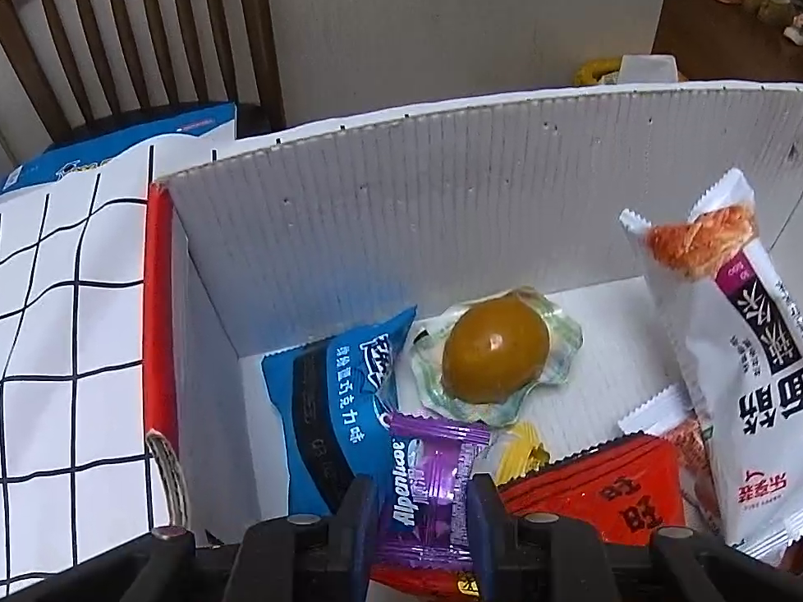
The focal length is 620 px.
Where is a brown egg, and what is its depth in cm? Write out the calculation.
Location: (498, 346)
Endpoints: (443, 384), (540, 317)
Size in the image = sqrt((540 - 443)^2 + (384 - 317)^2) = 118 px
Real size: about 4.6 cm
Depth = focal length * real size / size in the image = 620 * 4.6 / 118 = 24.2 cm
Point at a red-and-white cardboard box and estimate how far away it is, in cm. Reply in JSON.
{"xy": [315, 231], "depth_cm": 20.6}
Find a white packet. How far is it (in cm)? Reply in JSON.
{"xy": [795, 449], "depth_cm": 15.8}
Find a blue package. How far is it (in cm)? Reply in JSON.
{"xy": [92, 153], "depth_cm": 79.4}
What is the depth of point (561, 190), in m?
0.219
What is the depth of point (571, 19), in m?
1.021
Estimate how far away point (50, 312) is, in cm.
25.9
